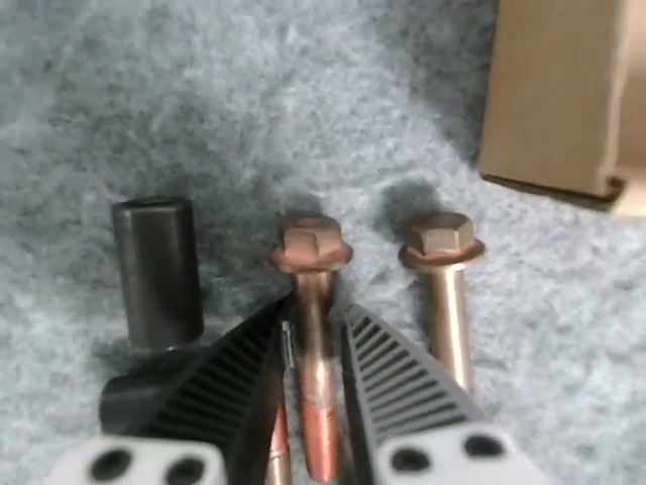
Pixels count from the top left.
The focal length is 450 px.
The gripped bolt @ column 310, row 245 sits 10.4 centimetres from the camera.
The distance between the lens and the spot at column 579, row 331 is 12.3 centimetres.
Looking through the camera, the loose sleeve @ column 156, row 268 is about 10.3 centimetres away.
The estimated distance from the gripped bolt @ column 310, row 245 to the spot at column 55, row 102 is 6.8 centimetres.
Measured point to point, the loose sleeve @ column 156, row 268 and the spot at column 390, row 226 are 5.7 centimetres apart.
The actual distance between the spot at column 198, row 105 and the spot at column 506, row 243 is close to 8.4 centimetres.
